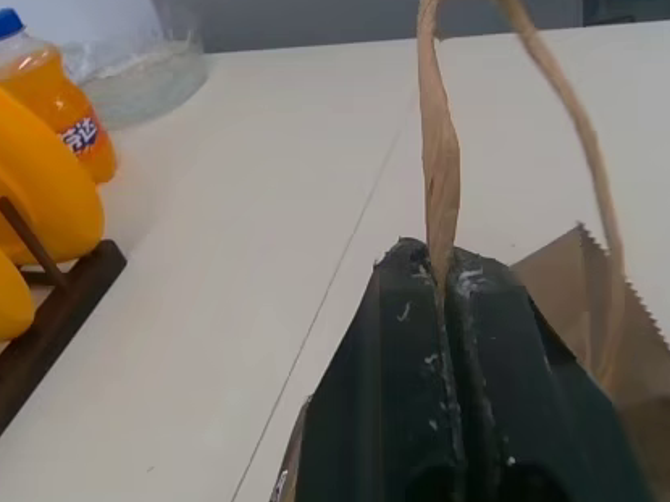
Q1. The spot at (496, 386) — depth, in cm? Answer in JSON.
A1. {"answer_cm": 6.2}

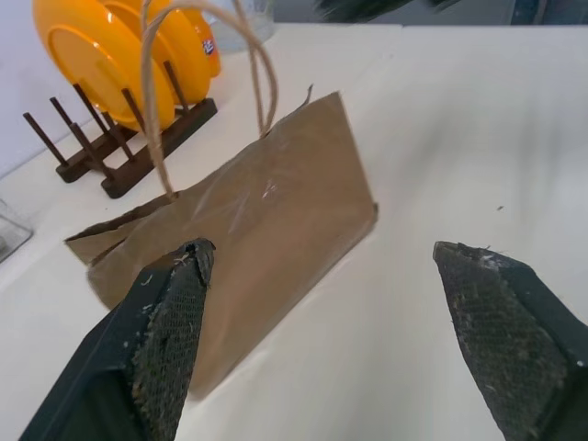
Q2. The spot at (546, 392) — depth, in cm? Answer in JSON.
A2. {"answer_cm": 6.1}

